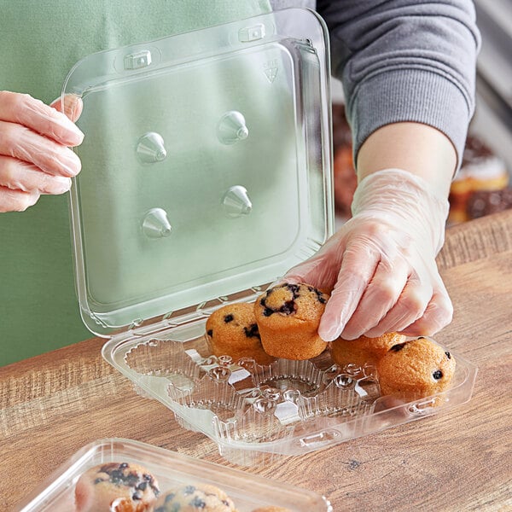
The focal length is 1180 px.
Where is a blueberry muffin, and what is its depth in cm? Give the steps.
Pixel: (116, 489)
Edges: (75, 491), (157, 486)
Span in pixels = sqrt((157 - 75)^2 + (491 - 486)^2) = 82 px
Real span ≈ 4.1 cm
Depth = focal length * real span / span in pixels = 1180 * 4.1 / 82 = 59.0 cm
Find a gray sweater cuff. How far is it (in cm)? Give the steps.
Pixel: (407, 106)
Edges: (348, 101), (472, 108)
Span in pixels = sqrt((472 - 348)^2 + (108 - 101)^2) = 124 px
Real span ≈ 8.9 cm
Depth = focal length * real span / span in pixels = 1180 * 8.9 / 124 = 84.7 cm
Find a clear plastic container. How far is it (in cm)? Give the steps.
Pixel: (217, 227)
Edges: (176, 36), (271, 459)
Span in pixels = sqrt((271 - 176)^2 + (459 - 36)^2) = 434 px
Real span ≈ 28.3 cm
Depth = focal length * real span / span in pixels = 1180 * 28.3 / 434 = 76.9 cm
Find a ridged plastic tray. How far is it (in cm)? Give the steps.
Pixel: (267, 394)
Edges: (103, 356), (464, 402)
Span in pixels = sqrt((464 - 103)^2 + (402 - 356)^2) = 364 px
Real span ≈ 21.9 cm
Depth = focal length * real span / span in pixels = 1180 * 21.9 / 364 = 71.0 cm
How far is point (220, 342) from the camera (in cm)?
74.4
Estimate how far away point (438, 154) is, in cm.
82.2
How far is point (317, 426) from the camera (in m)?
0.676
